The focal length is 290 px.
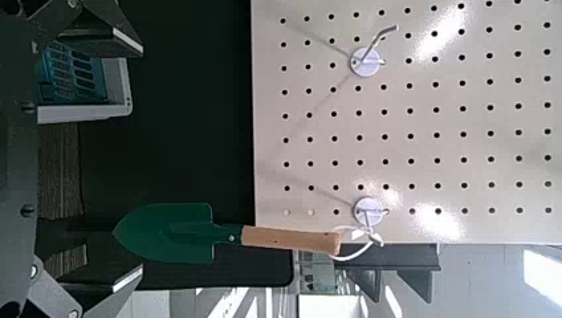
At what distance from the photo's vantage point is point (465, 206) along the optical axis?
32.2 centimetres

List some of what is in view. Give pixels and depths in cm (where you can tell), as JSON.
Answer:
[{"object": "crate", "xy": [82, 80]}, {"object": "green trowel", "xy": [179, 235], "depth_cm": 27.3}]

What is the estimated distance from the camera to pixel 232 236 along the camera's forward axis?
0.878 feet

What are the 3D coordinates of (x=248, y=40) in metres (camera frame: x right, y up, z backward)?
(-0.044, 0.157, -0.372)

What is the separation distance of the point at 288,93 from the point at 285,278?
0.809 feet

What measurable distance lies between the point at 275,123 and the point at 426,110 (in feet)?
0.57

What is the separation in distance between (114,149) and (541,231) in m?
0.53

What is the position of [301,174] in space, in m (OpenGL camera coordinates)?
(0.023, -0.016, -0.344)

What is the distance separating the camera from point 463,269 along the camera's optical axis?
111.9cm

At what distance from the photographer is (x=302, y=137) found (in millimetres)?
343

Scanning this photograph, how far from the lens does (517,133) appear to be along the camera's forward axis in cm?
31.7

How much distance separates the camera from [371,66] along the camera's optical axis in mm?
329

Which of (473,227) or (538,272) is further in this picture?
(538,272)

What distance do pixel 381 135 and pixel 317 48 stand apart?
128 mm

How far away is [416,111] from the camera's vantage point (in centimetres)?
32.7

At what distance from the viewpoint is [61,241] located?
1.228 feet

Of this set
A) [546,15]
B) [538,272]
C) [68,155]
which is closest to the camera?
[546,15]

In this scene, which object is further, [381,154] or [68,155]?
[68,155]
